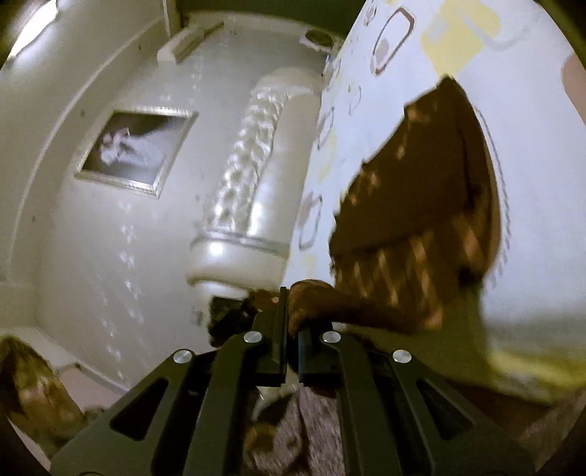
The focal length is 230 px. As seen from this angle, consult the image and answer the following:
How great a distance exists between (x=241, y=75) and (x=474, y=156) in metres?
2.397

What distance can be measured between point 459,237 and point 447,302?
0.212 feet

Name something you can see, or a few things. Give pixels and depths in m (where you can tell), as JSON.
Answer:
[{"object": "tufted white headboard", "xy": [253, 165], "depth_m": 1.368}, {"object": "sheet", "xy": [531, 165]}, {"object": "garment", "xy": [414, 220], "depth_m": 0.242}]

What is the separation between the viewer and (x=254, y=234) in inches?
48.29

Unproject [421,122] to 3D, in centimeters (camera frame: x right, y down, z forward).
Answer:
(18.4, -16.5, 25.9)

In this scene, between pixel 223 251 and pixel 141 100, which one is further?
pixel 141 100

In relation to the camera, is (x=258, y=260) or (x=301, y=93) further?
(x=301, y=93)

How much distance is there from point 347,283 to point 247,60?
260.2 cm

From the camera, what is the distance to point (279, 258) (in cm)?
119.4

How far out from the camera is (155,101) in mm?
1607

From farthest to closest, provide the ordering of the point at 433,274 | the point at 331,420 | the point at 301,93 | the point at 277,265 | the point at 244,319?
the point at 301,93, the point at 277,265, the point at 244,319, the point at 331,420, the point at 433,274

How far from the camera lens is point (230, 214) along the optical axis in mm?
1289

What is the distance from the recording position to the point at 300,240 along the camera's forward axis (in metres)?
1.028

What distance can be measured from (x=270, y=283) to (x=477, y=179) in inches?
43.20

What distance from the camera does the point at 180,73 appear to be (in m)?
1.741

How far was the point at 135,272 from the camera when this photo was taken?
1.348 metres

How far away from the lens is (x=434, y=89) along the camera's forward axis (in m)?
0.219

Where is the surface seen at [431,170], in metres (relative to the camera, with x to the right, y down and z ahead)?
(0.161, -0.077, 0.221)
